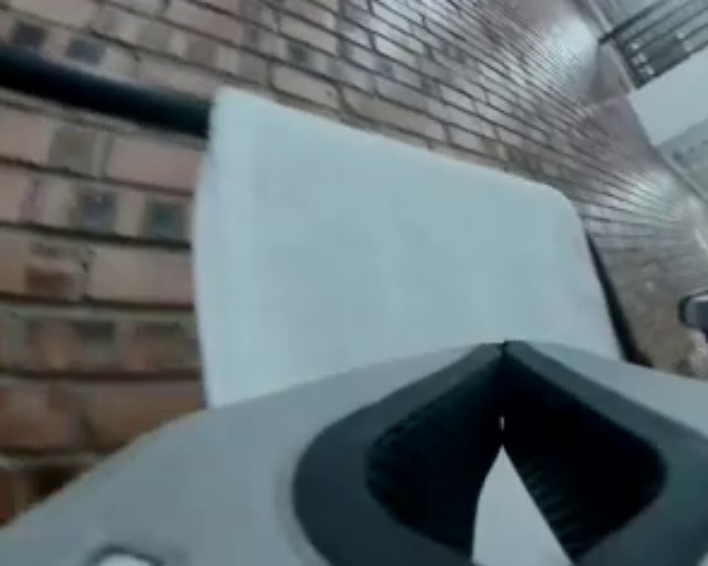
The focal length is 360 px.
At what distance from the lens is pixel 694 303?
194 millimetres

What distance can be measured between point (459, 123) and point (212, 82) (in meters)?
0.506

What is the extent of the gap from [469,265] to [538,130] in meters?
0.903

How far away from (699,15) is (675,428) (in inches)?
162.95

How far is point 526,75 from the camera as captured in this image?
1.032 meters

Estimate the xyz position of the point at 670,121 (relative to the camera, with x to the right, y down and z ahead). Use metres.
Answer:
(2.646, -1.291, 2.058)

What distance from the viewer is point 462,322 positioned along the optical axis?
28.3 cm

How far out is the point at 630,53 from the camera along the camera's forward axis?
231.5 centimetres

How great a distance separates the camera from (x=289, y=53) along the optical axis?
1.723 ft

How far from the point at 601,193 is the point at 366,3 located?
3.430 feet

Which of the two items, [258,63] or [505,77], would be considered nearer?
[258,63]

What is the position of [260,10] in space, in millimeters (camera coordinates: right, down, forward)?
(-188, -418, 513)

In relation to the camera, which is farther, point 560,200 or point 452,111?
point 452,111

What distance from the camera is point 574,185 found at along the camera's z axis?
0.958 m

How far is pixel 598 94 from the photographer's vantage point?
5.252ft

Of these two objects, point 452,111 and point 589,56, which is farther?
point 589,56

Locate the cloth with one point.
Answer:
[373,274]

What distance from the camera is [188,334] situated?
0.387m
